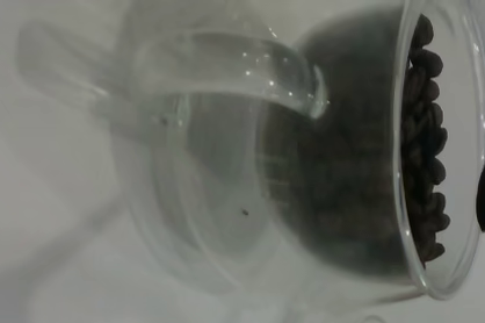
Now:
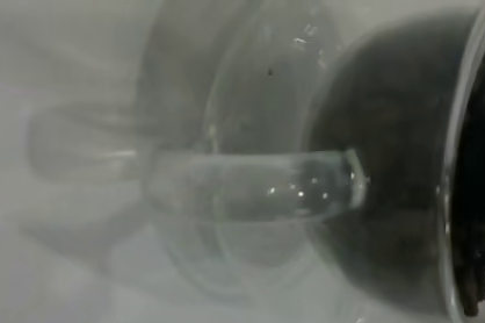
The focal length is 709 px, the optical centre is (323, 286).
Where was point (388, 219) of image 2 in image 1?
[346, 130]
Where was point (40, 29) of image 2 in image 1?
out of view
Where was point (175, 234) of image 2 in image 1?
[137, 183]
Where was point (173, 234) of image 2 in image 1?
[135, 181]
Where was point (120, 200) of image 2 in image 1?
[91, 129]
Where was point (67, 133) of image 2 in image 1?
[53, 49]
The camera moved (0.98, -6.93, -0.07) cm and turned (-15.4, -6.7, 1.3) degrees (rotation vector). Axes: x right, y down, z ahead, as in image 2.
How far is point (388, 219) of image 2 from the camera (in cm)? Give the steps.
Same point in image 1: (346, 130)
Lens distortion: small
With the camera's turn undone = (346, 130) rotated by (15.4, 6.7, -1.3) degrees = (431, -93)
Shift in y = -93 - 219 = -312 px
Pixels from centre = -93 - 286 = -379 px
Depth = (focal length * move down - pixels from centre * move ahead) / shift = (709 * (-6.93) - (-379) * (-0.07)) / (-312) = (-4913.37 - 26.53) / (-312) = -4939.9 / (-312) = 15.8 cm
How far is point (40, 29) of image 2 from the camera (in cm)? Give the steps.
Same point in image 1: out of view, so can't triangulate
Depth by eye ≈ 15.5 cm
